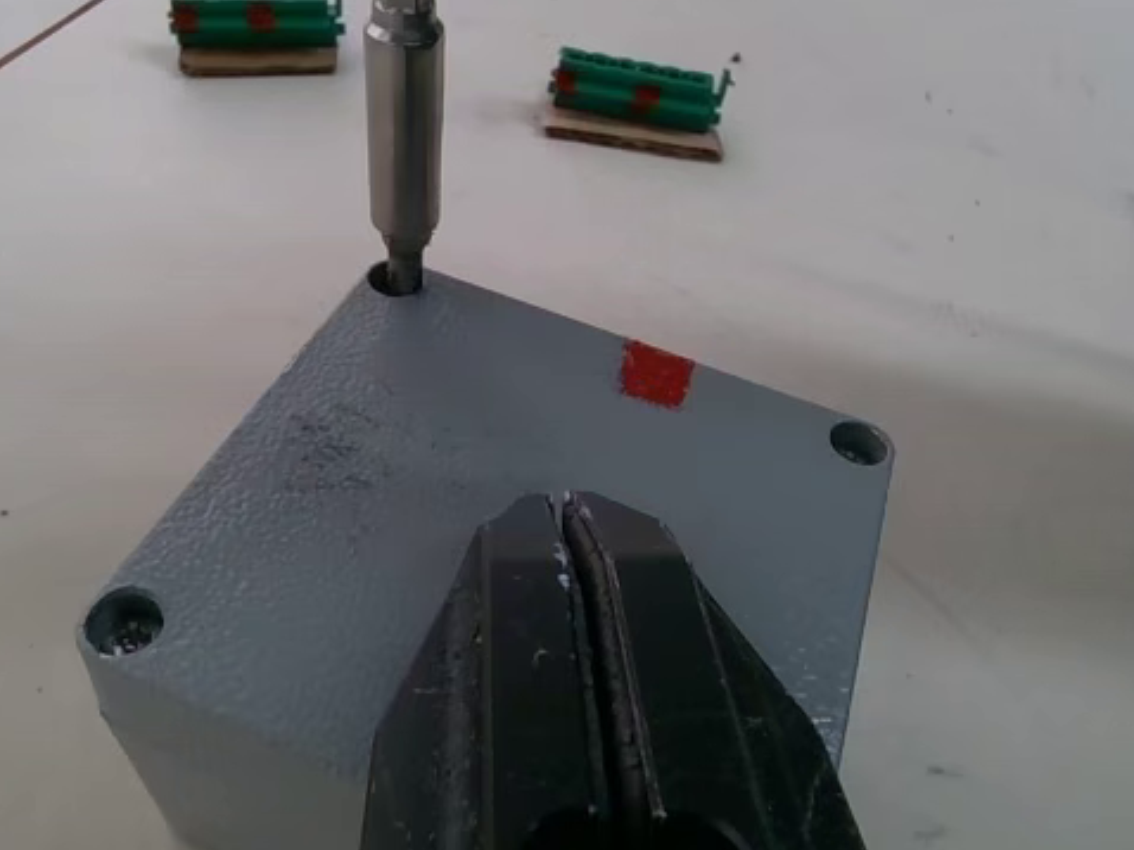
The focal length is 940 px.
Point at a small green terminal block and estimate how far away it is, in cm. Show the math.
Pixel: (603, 84)
Edge pixels: (552, 78), (719, 102)
Span in pixels = √((719 - 552)² + (102 - 78)²) = 169 px
Real span ≈ 4.7 cm
Distance = focal length × real span / span in pixels = 940 × 4.7 / 169 = 26.1 cm
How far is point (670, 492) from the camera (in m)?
0.112
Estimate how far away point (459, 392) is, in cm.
12.2
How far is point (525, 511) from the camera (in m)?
0.098
